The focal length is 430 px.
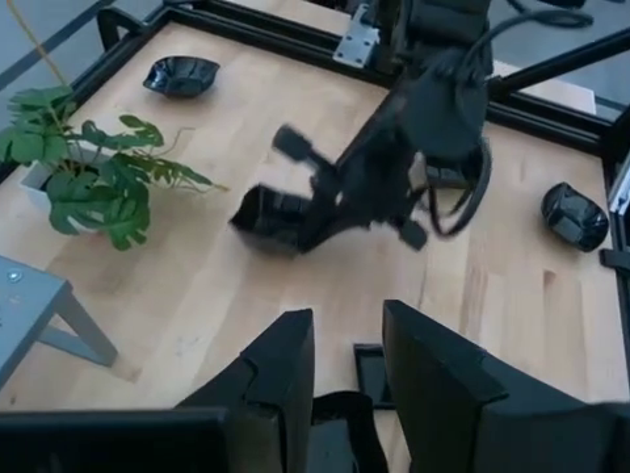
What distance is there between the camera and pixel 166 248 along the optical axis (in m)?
0.46

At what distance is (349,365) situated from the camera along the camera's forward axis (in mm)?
416

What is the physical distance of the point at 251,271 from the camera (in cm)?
45.8

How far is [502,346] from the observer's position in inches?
17.84

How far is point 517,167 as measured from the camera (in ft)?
2.04

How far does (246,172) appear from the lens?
0.54 m

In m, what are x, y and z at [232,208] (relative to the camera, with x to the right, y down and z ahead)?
(-0.098, -0.033, 0.503)

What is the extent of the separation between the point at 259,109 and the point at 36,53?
5.973 feet

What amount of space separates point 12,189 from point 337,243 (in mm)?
376

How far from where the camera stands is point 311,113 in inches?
24.41

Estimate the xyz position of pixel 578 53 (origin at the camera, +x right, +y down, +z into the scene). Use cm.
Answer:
(37.0, -25.8, 60.4)

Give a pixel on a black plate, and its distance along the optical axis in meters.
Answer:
(366, 372), 0.411 meters

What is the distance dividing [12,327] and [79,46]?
6.959 feet

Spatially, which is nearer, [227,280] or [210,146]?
[227,280]

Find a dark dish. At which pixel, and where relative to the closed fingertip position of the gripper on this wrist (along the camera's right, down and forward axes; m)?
(269, 221), offset (-0.055, -0.036, 0.335)

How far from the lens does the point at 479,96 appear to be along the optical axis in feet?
1.01

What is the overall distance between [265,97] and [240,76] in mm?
59

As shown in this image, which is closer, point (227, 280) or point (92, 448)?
point (92, 448)

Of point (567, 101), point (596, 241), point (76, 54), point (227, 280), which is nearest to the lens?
point (227, 280)
